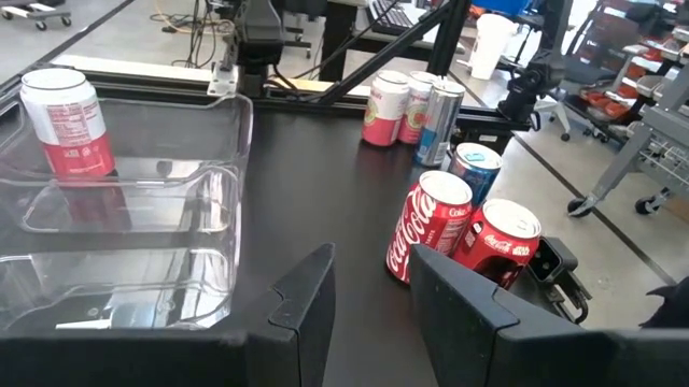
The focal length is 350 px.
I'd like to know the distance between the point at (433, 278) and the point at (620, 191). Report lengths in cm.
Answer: 297.1
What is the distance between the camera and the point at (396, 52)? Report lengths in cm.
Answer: 69.8
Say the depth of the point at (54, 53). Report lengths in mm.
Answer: 2800
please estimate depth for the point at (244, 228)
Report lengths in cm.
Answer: 43.5
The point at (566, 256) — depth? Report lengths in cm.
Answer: 41.2
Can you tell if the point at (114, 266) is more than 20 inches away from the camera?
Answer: Nope.
